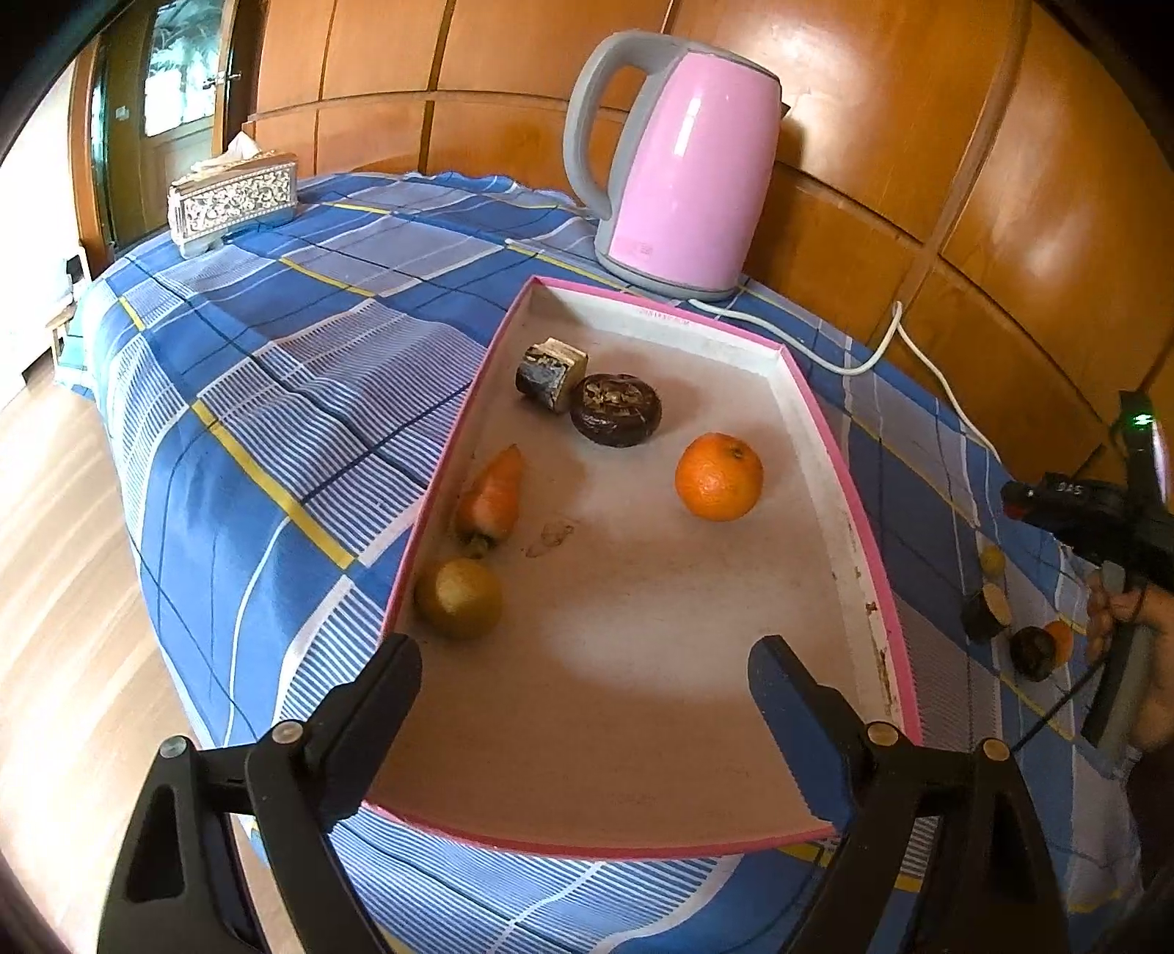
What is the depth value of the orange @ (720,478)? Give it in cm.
Roughly 17.7 cm from the viewpoint.
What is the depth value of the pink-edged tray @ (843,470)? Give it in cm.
Roughly 20.9 cm from the viewpoint.
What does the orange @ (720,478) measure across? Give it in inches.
Close to 1.5 in.
